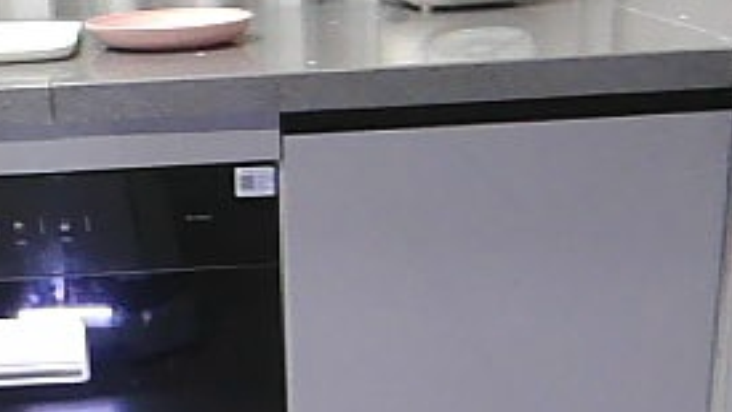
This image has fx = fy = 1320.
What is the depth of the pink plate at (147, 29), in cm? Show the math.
Actual size ≈ 17.7 cm
Endpoints: (89, 29), (246, 29)
Size in pixels = 246 - 89 = 157 px
Depth = focal length · actual size / size in pixels = 1320 · 17.7 / 157 = 148.8 cm
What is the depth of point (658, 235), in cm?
137.1
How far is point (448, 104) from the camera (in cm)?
131.5
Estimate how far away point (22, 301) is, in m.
1.383
